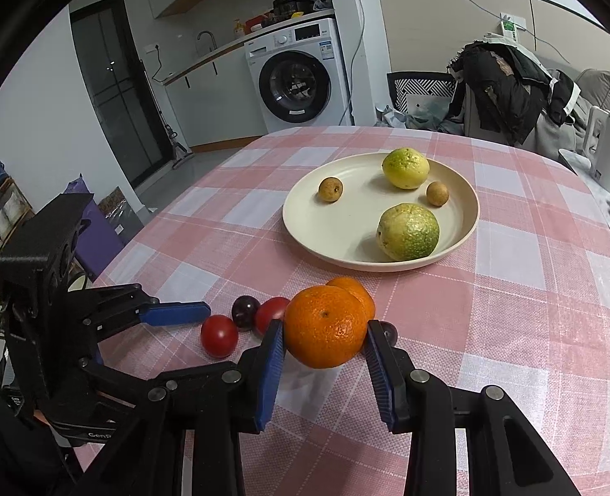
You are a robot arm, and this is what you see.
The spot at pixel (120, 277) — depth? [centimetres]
roughly 30.4 centimeters
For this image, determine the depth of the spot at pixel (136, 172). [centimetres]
roughly 196.6 centimeters
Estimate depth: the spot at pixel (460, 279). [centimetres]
roughly 17.7 centimeters
